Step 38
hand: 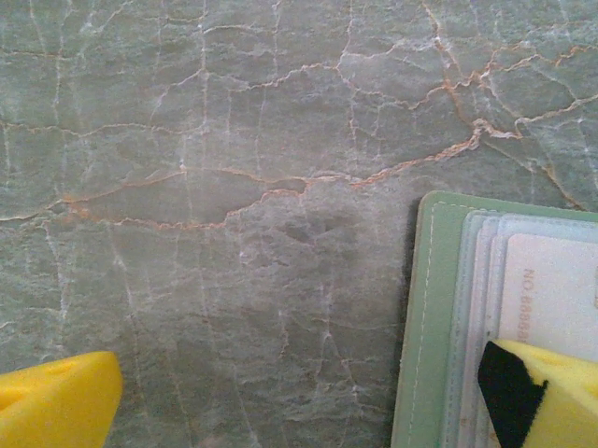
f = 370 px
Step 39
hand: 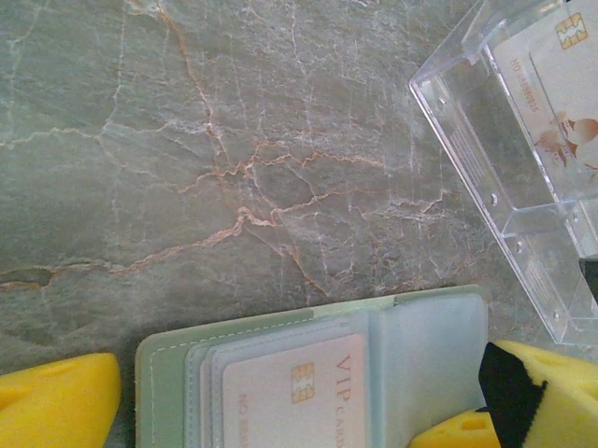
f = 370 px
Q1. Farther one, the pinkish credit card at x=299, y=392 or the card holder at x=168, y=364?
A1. I'd go with the pinkish credit card.

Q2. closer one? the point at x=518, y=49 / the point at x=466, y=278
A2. the point at x=518, y=49

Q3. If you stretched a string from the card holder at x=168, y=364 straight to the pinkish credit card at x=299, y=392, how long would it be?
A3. About 4.4 cm, straight-line.

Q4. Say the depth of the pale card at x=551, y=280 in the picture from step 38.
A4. Depth: 9.4 cm.

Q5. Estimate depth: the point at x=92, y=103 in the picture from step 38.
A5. Maybe 11.3 cm.

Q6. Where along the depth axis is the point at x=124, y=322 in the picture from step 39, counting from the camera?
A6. 9.8 cm.

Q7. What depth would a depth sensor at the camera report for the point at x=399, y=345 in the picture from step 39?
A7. It's 14.9 cm away.

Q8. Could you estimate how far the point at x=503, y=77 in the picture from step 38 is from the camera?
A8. It's 10.9 cm away.

